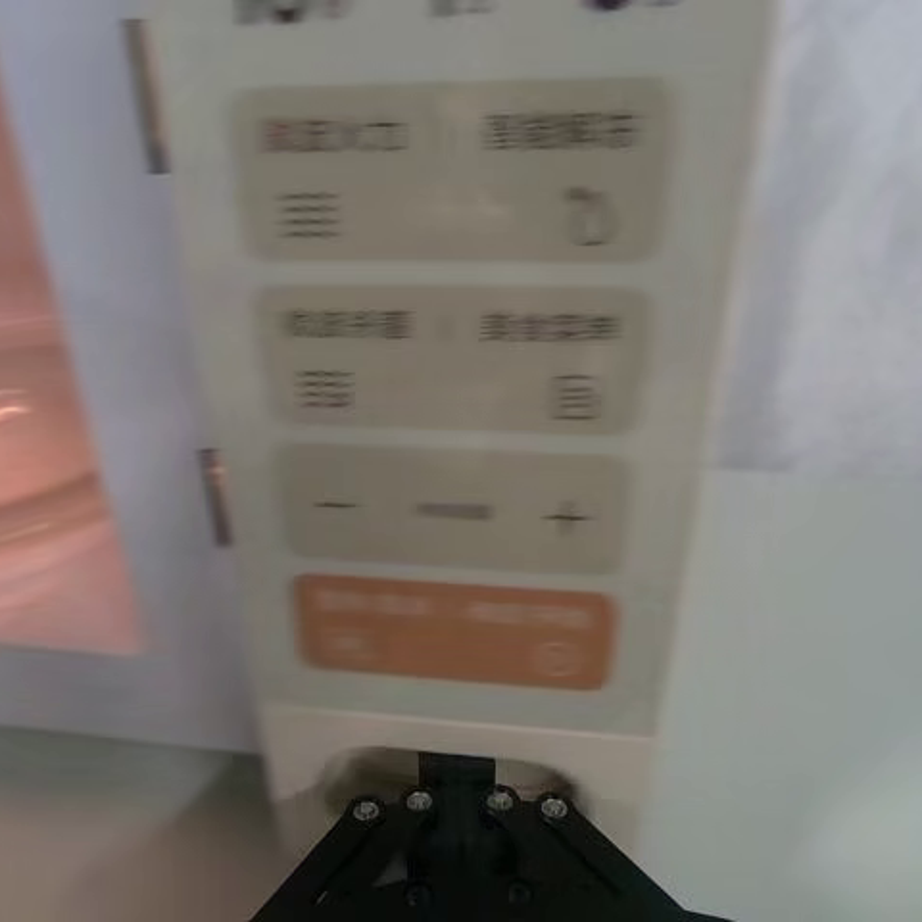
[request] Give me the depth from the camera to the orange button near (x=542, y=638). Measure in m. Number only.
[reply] 0.136
